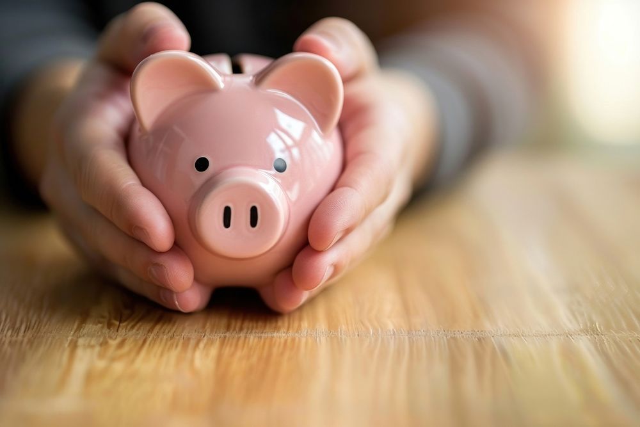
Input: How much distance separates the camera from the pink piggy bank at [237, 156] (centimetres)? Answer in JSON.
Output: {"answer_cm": 43.1}
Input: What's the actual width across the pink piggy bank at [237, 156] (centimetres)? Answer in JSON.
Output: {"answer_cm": 9.5}
